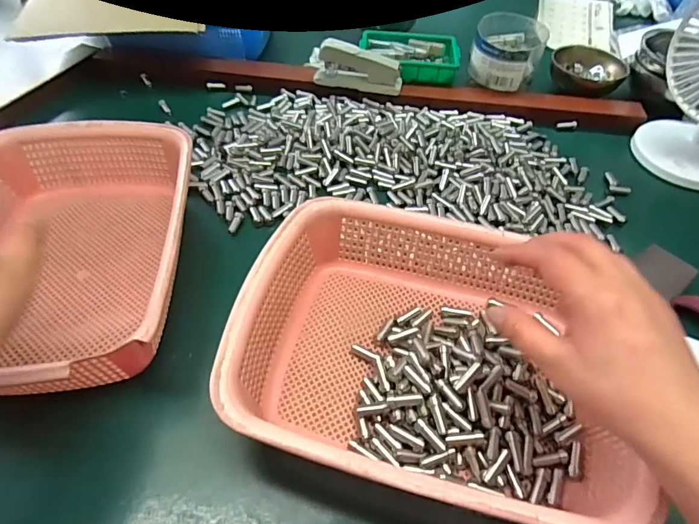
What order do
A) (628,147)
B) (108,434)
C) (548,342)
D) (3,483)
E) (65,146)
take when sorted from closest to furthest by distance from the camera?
(548,342) < (3,483) < (108,434) < (65,146) < (628,147)

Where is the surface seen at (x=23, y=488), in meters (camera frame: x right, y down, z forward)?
(-0.220, 0.153, 0.304)

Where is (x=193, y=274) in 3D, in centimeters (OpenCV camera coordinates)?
(-15.2, 1.2, 43.8)

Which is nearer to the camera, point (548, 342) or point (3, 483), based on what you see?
point (548, 342)

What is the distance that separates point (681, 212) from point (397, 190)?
33.5 cm

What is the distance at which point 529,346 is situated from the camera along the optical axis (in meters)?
0.261

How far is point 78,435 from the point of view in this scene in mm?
339

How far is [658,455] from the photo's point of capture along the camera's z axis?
0.219 m

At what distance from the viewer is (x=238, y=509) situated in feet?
1.030

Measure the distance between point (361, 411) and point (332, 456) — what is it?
7.5cm

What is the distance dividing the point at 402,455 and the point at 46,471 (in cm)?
25.2

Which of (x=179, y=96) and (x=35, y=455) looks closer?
(x=35, y=455)

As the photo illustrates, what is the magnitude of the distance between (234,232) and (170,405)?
18.2 centimetres

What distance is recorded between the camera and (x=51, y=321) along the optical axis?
0.386 m

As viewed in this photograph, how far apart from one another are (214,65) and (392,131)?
29.4cm

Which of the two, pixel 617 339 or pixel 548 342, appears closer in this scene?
pixel 617 339

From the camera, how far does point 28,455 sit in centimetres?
31.2

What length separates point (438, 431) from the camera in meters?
0.326

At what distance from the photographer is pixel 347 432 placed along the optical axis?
34.7cm

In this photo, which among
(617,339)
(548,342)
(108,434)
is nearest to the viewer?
(617,339)

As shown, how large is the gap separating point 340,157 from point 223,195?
0.146 metres

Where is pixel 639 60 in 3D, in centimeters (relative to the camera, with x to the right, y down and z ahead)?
(41.1, -28.5, 63.8)

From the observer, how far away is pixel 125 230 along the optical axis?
473mm
